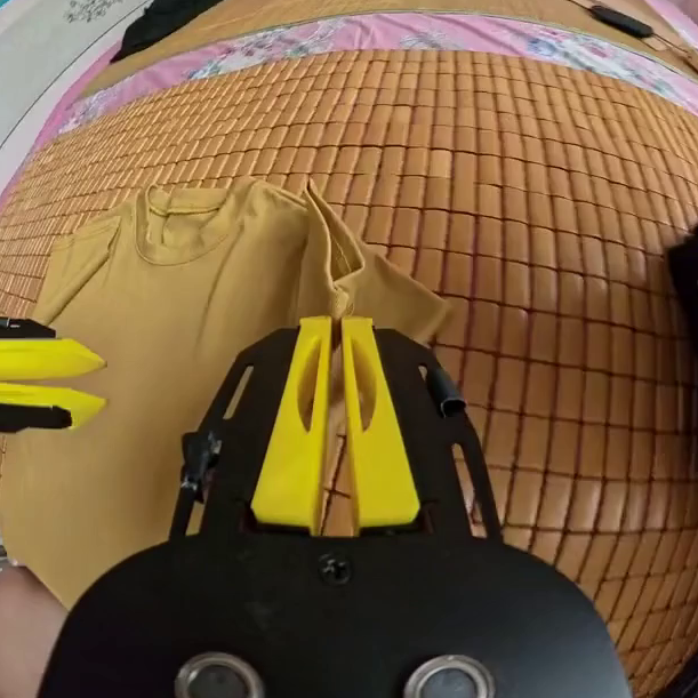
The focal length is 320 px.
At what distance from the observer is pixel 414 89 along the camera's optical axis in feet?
1.09

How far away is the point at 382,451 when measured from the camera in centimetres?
7.3

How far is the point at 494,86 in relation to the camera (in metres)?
0.31

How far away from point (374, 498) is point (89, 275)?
502 mm

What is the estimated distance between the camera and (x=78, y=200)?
43.3cm

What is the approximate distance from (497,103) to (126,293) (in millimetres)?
519

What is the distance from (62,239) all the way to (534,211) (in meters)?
0.70

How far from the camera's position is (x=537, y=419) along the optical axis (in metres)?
0.22

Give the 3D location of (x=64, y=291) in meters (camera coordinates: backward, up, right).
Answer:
(-0.368, 0.078, -0.433)

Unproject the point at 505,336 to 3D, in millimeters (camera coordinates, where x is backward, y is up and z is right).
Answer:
(-239, 9, 124)

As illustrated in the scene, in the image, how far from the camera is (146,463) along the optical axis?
10.62 inches

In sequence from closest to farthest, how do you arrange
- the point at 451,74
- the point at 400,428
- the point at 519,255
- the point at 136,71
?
the point at 400,428 → the point at 519,255 → the point at 451,74 → the point at 136,71

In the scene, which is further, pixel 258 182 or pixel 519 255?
pixel 258 182

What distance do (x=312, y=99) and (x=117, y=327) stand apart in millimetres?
393

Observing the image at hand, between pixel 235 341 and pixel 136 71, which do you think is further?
pixel 136 71

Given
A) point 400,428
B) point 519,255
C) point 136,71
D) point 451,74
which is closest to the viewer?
point 400,428

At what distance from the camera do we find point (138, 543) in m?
0.25

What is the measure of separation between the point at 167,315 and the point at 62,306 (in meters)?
0.24

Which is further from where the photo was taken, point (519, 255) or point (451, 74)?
point (451, 74)

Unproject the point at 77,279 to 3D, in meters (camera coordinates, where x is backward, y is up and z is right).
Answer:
(-0.367, 0.096, -0.405)

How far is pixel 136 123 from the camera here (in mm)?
465

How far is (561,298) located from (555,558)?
8.20 inches

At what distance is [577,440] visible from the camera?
0.21 metres
